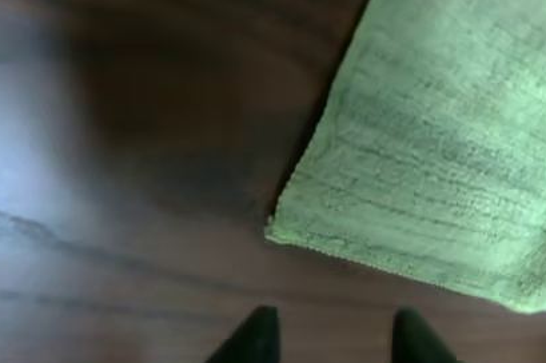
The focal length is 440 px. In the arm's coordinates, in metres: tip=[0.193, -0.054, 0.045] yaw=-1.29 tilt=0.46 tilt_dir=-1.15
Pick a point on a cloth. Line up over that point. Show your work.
Cloth: at (537, 122)
Where the gripper would land: (248, 212)
Error right in the picture ≈ 0.128 m
Error up in the picture ≈ 0.018 m
Picture right, in the arm's axes = (cos(yaw), sin(yaw)) = (cos(-1.29), sin(-1.29)) = (0.277, -0.961)
Picture up, in the arm's axes = (-sin(yaw), cos(yaw)) = (0.961, 0.277)
Move = error right × picture right + error up × picture up = 0.128 × (0.277, -0.961) + 0.018 × (0.961, 0.277) = (0.053, -0.118) m
New position = tip + move = (0.193, -0.054) + (0.053, -0.118) = (0.246, -0.172) m
Distance to move = √(0.053² + (-0.118)²) = 0.129 m
Lined up to begin with (within 0.02 m)? 0.129 ≥ 0.02, so no
